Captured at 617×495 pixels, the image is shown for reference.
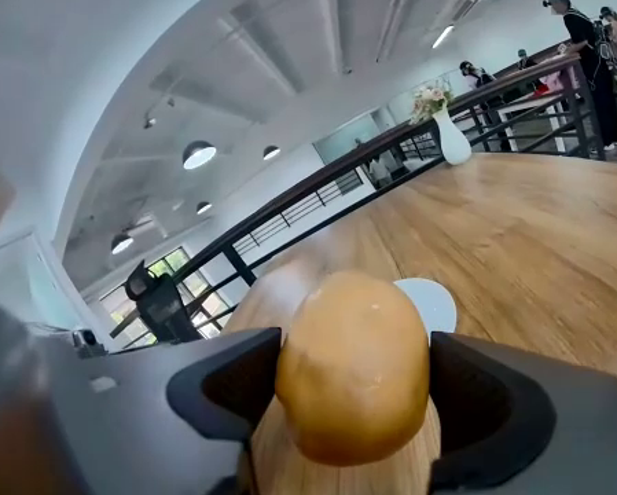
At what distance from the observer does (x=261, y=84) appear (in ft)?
13.325

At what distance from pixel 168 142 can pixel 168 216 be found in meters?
1.982

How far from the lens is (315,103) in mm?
5226

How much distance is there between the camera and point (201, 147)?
261.6 cm

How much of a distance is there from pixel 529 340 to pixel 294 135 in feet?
21.886

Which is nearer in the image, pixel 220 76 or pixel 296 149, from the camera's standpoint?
pixel 220 76

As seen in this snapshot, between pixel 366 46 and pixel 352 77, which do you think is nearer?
pixel 366 46

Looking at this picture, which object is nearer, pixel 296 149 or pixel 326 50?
pixel 326 50

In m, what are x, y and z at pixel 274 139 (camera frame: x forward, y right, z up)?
(5.760, -1.110, 3.150)

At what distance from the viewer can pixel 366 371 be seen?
65mm

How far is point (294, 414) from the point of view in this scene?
71mm

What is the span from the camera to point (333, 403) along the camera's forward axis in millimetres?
65

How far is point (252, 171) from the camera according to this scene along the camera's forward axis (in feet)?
20.267

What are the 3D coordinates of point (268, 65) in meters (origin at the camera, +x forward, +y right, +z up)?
(3.413, -0.995, 3.648)

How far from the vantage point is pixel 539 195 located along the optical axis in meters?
0.213

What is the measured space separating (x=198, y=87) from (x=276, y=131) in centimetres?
279.5

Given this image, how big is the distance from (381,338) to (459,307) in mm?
200
